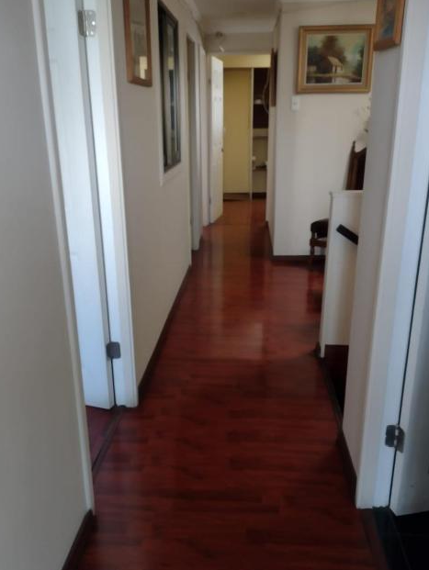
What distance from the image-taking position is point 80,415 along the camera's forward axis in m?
1.70

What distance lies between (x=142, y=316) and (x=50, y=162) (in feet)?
4.56

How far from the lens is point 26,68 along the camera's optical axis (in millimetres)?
1305

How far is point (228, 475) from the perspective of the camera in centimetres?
208

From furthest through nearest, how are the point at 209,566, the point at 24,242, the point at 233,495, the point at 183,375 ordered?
the point at 183,375 > the point at 233,495 > the point at 209,566 > the point at 24,242

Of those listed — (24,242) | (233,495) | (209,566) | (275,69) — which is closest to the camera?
(24,242)

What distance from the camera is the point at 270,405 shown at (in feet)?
8.55

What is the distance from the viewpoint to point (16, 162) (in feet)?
4.09

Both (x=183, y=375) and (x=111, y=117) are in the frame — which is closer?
(x=111, y=117)

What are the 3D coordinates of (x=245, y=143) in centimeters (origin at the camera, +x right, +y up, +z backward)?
(51, 233, -873)

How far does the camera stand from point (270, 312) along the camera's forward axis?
385 centimetres

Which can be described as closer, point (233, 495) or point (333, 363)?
point (233, 495)

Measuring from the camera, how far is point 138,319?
2.63m

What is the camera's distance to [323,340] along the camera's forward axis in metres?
3.05

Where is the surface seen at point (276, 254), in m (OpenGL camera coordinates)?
(0.61, 0.30, -5.25)

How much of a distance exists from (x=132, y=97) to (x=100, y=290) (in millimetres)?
924

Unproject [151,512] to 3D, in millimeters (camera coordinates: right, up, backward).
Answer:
(-232, -836, -1875)

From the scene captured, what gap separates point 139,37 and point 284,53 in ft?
8.21

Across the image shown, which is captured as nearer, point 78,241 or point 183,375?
point 78,241

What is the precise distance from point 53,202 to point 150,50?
1655 millimetres

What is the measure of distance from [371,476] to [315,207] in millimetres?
3559

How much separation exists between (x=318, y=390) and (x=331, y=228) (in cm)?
87

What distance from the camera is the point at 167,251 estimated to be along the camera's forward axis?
3561mm
